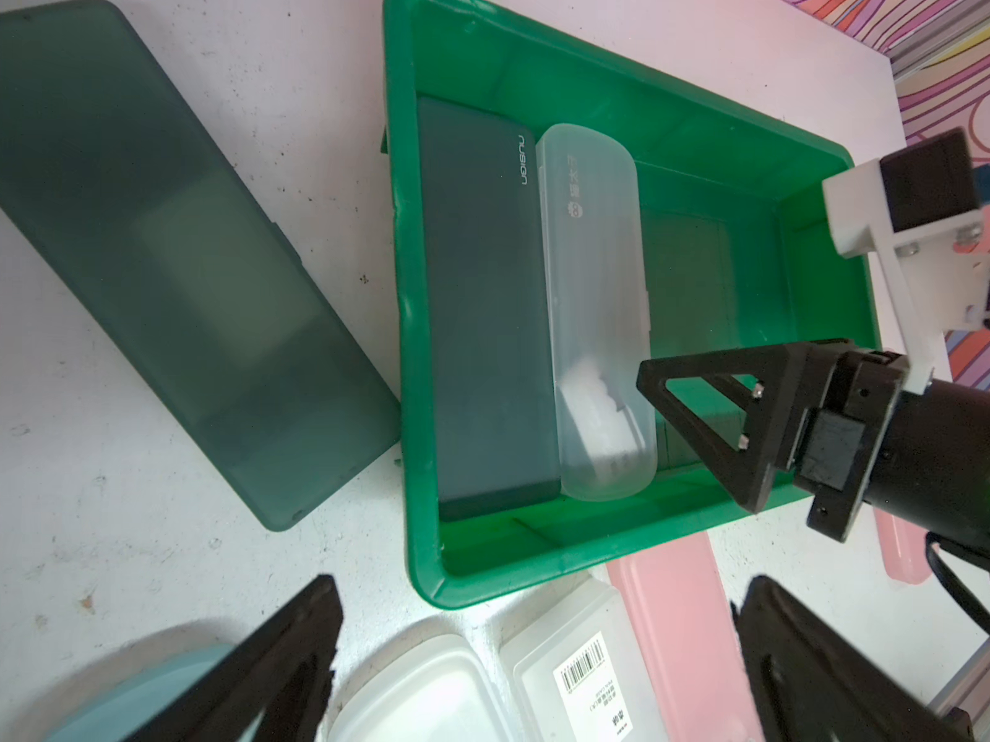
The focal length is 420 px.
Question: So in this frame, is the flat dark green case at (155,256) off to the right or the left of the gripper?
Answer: left

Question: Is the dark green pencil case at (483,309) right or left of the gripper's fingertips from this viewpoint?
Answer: left

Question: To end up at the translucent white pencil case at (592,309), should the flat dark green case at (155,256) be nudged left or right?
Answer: right

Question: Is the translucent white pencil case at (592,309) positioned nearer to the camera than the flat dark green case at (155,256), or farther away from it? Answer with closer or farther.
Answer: farther

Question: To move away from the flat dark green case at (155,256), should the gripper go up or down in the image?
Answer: down

